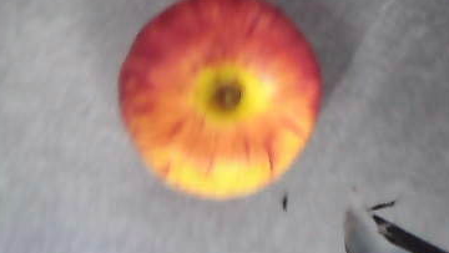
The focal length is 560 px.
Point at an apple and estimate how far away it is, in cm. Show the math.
Pixel: (218, 81)
Edges: (164, 10), (276, 178)
Span in pixels = √((276 - 164)² + (178 - 10)²) = 202 px
Real span ≈ 6.6 cm
Depth = focal length · real span / span in pixels = 560 · 6.6 / 202 = 18.3 cm
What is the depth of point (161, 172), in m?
0.19
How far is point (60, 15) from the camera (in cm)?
25.1
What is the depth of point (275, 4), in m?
0.24
